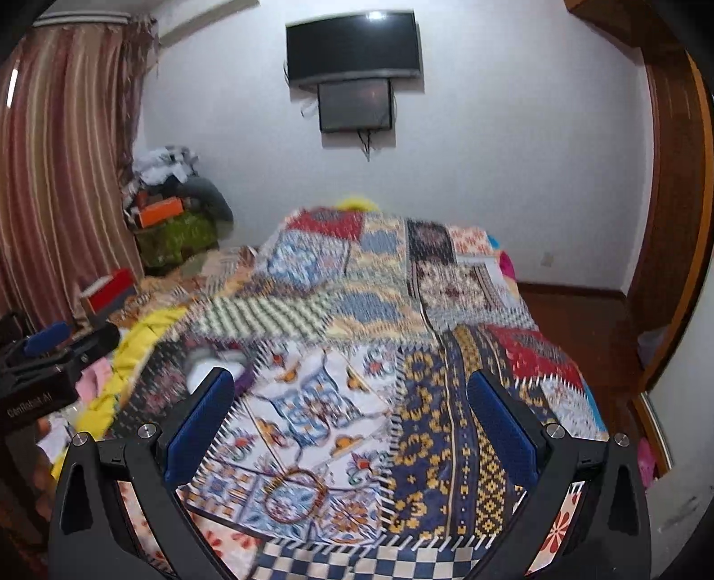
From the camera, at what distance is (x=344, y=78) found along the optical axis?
1166 millimetres

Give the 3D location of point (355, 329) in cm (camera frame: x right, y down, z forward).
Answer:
(-0.2, 6.0, 41.8)

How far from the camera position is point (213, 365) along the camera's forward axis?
339 millimetres

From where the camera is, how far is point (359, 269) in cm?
73.4

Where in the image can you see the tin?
[213, 361]

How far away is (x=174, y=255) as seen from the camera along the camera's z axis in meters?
1.417

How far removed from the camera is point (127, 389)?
13.23 inches

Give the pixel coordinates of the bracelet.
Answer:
(294, 498)

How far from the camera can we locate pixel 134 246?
4.598 feet

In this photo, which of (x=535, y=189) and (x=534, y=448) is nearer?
(x=534, y=448)

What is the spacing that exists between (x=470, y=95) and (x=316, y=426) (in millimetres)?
1627

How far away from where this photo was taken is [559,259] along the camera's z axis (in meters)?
1.490

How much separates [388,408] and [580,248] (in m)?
1.887

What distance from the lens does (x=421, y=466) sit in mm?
202

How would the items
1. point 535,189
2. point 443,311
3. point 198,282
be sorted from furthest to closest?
1. point 535,189
2. point 198,282
3. point 443,311

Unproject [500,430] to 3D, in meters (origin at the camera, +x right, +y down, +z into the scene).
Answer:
(0.050, 0.049, 0.078)

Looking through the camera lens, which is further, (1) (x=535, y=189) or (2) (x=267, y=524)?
(1) (x=535, y=189)

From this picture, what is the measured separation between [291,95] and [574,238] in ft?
6.492

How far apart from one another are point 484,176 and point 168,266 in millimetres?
1984
